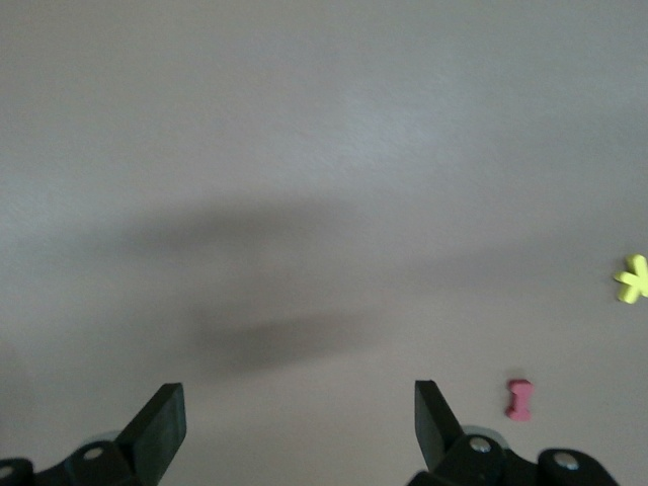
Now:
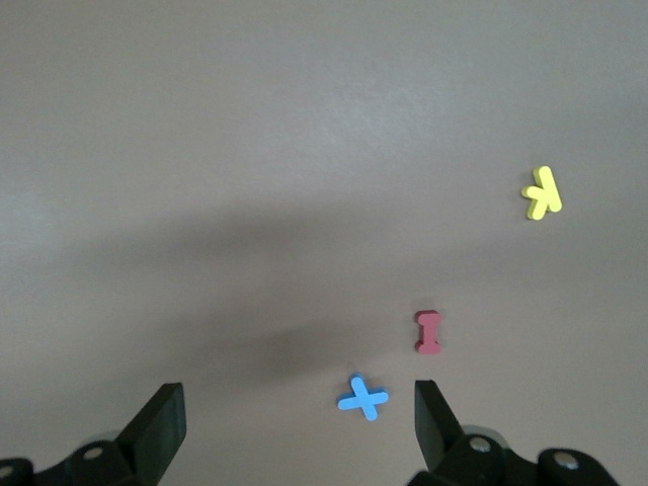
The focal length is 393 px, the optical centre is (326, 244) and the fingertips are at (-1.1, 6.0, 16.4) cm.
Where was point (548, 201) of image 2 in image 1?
[641, 287]
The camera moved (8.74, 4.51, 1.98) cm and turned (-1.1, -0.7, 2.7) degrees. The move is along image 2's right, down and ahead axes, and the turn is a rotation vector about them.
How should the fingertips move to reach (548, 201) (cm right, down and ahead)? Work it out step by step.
Match in image 1: (641, 287)
Lens distortion: small
Corrected for the turn = (641, 287) rotated by (1.1, 0.7, -2.7) degrees = (650, 265)
Disparity in x = 650 - 548 = 102 px
Pixels from centre = 650 - 326 = 324 px
Depth = (focal length · move right - pixels from centre · move ahead) / disparity = (393 · 8.74 - 324 · 1.98) / 102 = (3434.82 - 641.52) / 102 = 2793.3 / 102 = 27.4 cm
Right of the camera = (x - centre x) · depth / focal length = (548 - 326) · 27.4 / 393 = 15.5 cm
Down from the camera = (y - centre y) · depth / focal length = (201 - 244) · 27.4 / 393 = -3.0 cm
Offset = (right, down, depth) - fingertips = (15.5, -3.0, 27.4) - (-1.1, 6.0, 16.4) = (16.6, -9.0, 11.0) cm
Is that point where the fingertips would close? no
